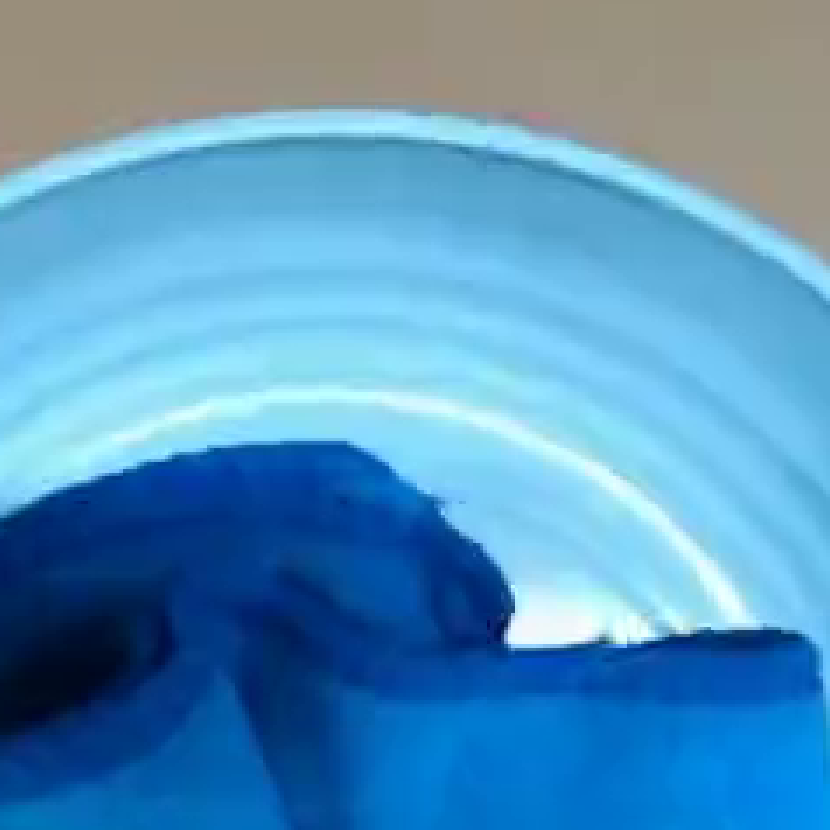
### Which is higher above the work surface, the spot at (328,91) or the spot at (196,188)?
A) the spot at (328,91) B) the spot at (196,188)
B)

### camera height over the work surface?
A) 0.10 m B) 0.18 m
B)

